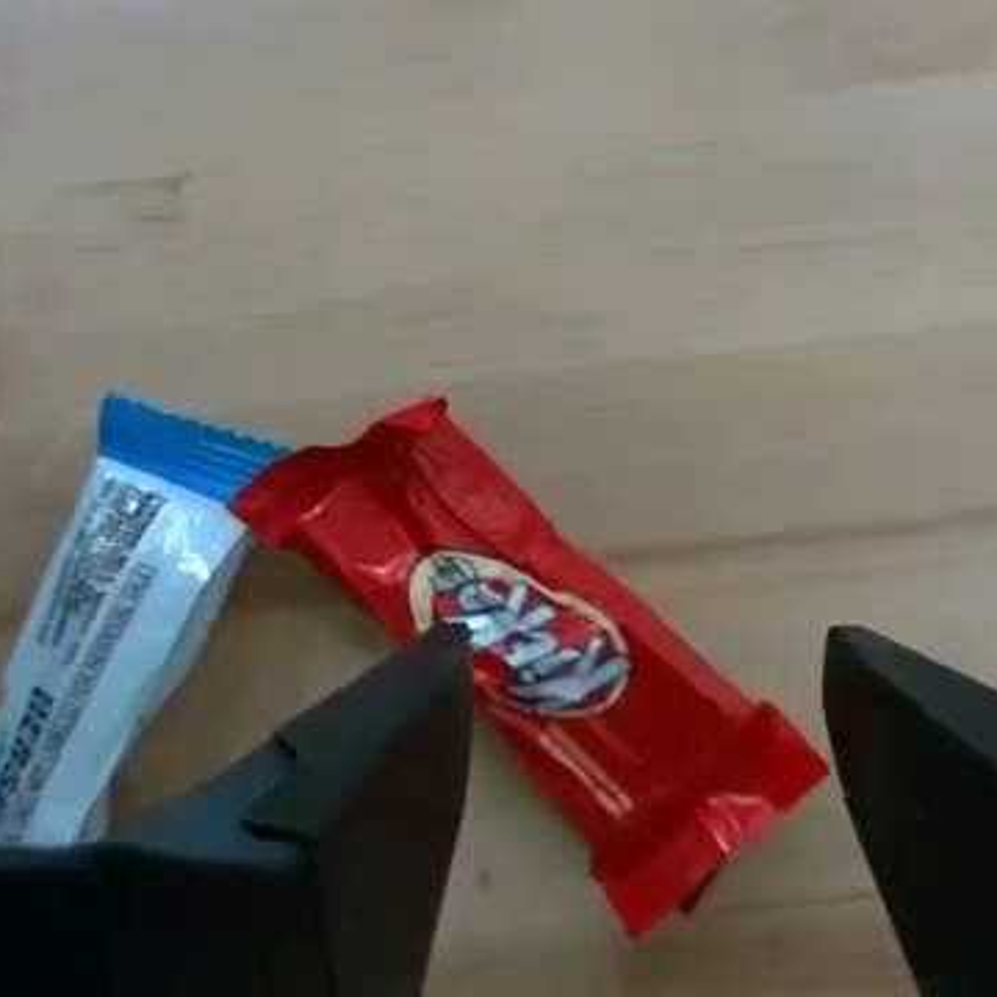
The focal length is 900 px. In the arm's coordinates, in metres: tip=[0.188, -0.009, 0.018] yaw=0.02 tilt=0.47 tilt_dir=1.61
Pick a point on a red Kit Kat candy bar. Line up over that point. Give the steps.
Red Kit Kat candy bar: pixel (668, 762)
Spot straight below the gripper: (641, 655)
Offset right in the picture ~ 0.004 m
Offset up in the picture ~ -0.016 m
Picture right, in the arm's axes = (cos(yaw), sin(yaw)) = (cos(0.02), sin(0.02)) = (1.000, 0.020)
Picture up, in the arm's axes = (-sin(yaw), cos(yaw)) = (-0.020, 1.000)
Move = offset right * picture right + offset up * picture up = 0.004 * (1.000, 0.020) + (-0.016) * (-0.020, 1.000) = (0.004, -0.016) m
New position = tip + move = (0.188, -0.009) + (0.004, -0.016) = (0.192, -0.025) m
Distance to move = sqrt(0.004**2 + (-0.016)**2) = 0.016 m
Lined up already (within 0.02 m)? 0.016 < 0.02, so yes
